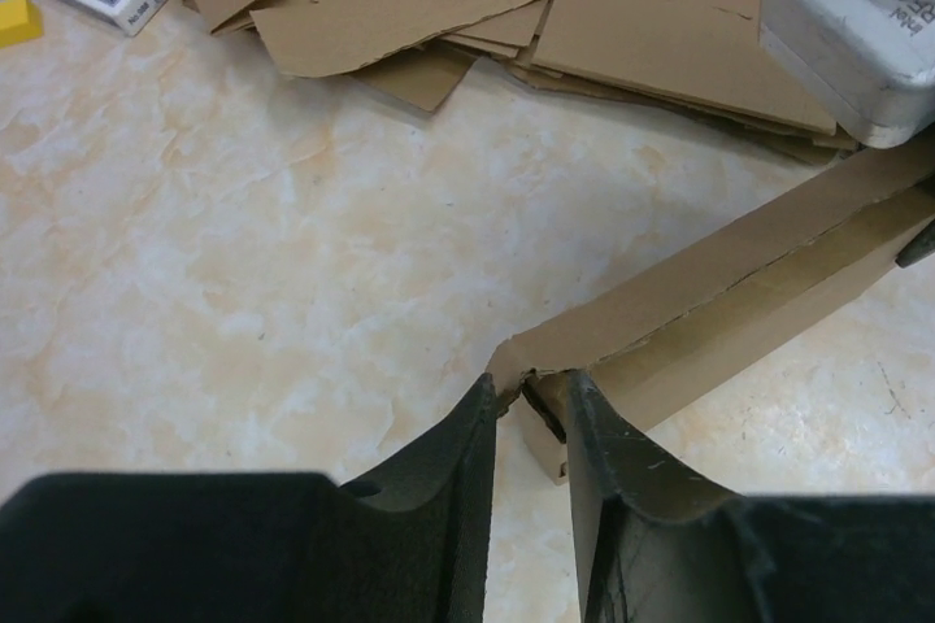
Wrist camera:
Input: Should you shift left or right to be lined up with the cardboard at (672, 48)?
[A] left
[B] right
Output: [B] right
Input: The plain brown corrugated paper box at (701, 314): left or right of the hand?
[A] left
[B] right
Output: [B] right
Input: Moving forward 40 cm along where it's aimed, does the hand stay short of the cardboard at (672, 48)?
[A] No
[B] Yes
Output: [A] No
